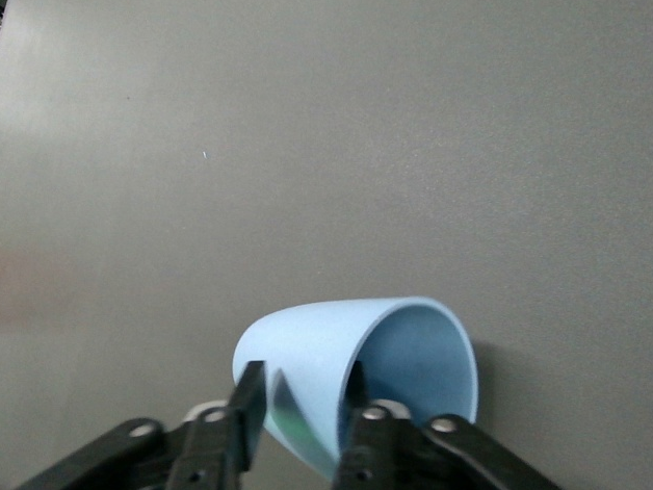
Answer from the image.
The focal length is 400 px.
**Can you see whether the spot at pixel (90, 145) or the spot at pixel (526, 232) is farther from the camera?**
The spot at pixel (90, 145)

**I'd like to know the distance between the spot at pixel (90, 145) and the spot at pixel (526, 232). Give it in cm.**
Approximately 51.8 cm

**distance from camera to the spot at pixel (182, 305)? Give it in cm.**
Approximately 33.4 cm

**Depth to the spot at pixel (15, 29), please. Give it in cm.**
Approximately 83.6 cm

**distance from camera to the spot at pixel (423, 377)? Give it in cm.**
Approximately 18.2 cm

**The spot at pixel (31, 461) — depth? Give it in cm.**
Approximately 45.3 cm

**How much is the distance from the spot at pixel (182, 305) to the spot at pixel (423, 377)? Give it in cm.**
Approximately 22.4 cm

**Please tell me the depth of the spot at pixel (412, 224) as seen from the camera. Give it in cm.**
Approximately 22.1 cm

